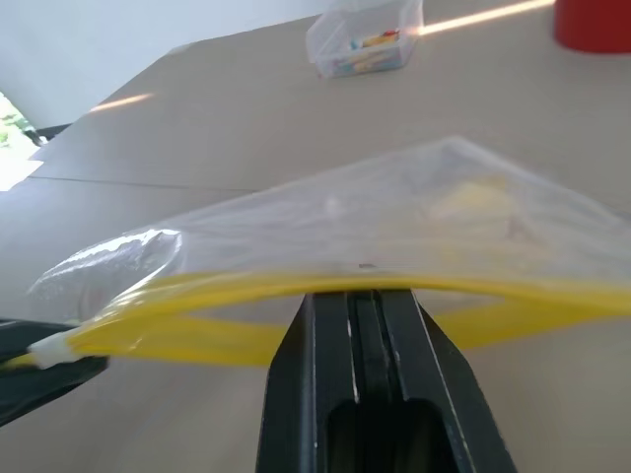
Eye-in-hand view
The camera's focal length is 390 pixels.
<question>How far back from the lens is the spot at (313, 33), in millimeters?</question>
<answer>391</answer>
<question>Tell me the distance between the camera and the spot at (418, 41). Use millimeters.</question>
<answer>406</answer>
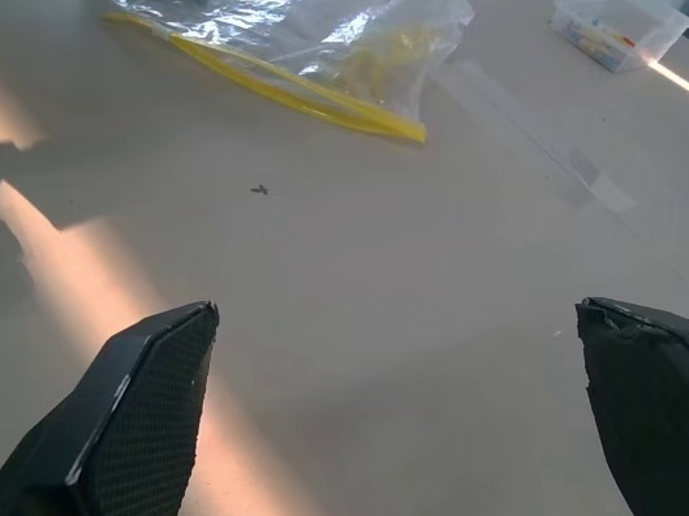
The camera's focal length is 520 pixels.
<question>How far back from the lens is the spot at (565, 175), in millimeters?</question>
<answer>364</answer>
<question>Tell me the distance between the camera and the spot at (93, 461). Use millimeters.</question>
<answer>57</answer>
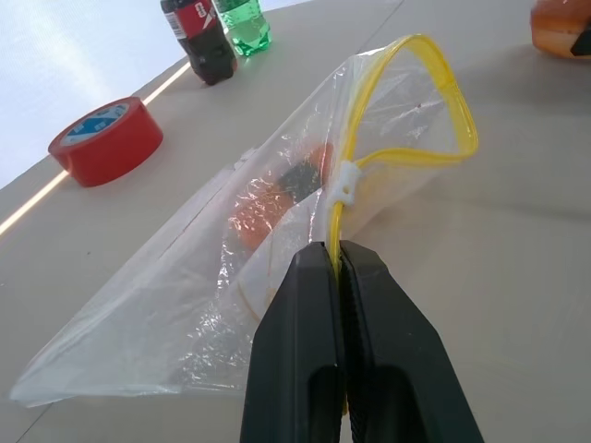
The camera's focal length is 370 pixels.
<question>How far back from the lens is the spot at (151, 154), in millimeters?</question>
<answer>428</answer>
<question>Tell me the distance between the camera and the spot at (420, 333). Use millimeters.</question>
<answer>65</answer>
